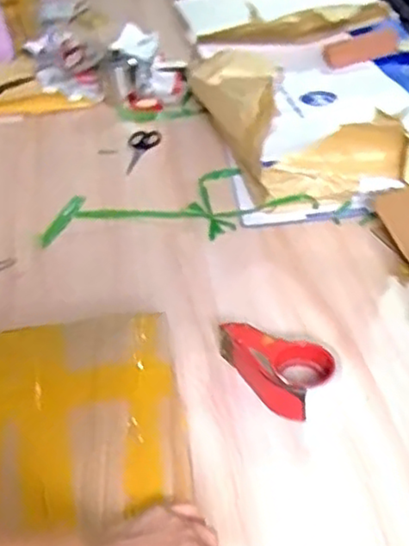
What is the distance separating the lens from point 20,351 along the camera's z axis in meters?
0.730

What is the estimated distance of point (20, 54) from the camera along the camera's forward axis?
5.267 ft

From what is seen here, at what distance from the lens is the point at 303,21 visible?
148.6 cm

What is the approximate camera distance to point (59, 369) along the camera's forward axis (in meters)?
0.723

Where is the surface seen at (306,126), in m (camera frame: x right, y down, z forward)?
(0.193, -0.269, 1.260)

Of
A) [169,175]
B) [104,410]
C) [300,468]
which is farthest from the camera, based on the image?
[169,175]

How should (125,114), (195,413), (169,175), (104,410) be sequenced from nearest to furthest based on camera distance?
(104,410), (195,413), (169,175), (125,114)

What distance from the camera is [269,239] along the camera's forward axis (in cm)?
108.7

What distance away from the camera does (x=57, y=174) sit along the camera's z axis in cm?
133.2

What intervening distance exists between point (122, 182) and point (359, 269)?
1.629 feet

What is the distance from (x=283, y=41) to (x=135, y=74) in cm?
32.4

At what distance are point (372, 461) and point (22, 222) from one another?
853mm

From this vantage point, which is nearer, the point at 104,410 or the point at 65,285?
the point at 104,410

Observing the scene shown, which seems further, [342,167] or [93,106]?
[93,106]

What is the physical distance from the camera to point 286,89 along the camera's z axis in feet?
4.521

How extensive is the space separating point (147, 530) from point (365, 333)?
0.456m

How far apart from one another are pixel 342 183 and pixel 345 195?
2.2 centimetres

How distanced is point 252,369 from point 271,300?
0.556 feet

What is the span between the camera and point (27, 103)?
149.3 cm

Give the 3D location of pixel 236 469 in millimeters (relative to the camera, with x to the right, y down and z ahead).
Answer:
(37, 231, 750)

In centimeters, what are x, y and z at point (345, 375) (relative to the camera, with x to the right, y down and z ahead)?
(18.1, 13.1, 82.1)

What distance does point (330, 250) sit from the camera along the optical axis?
1.038 meters

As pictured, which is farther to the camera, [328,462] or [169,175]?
[169,175]
